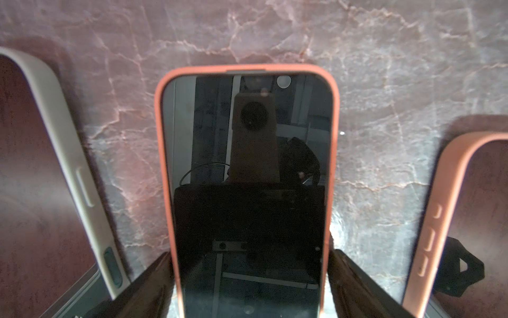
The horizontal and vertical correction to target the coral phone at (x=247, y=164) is 0.2 centimetres to the left and 5.1 centimetres up.
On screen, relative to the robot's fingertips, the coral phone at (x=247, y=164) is higher.
